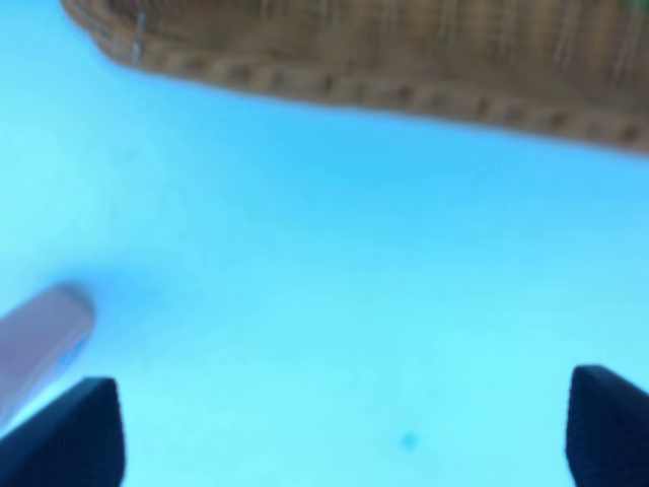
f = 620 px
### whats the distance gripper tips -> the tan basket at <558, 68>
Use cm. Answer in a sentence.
The gap between the jaw tips and the tan basket at <558, 68> is about 18.7 cm.

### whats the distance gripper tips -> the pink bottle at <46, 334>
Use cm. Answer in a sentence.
The gap between the jaw tips and the pink bottle at <46, 334> is about 17.9 cm.

